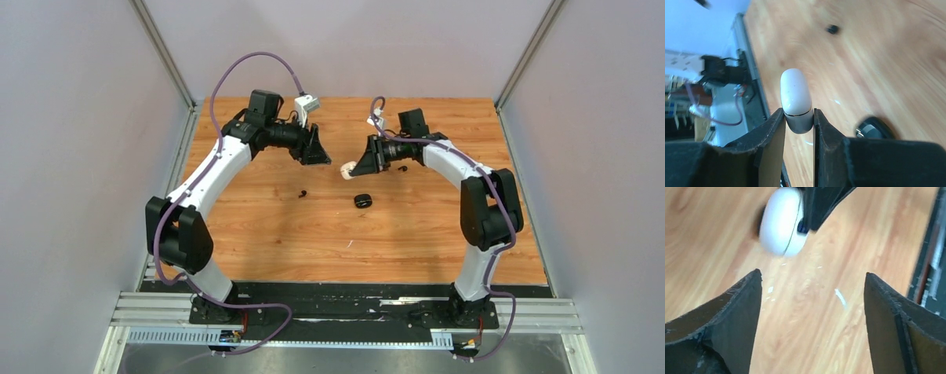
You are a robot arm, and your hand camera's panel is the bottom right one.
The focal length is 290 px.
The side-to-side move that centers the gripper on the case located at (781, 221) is 23 mm to the left.
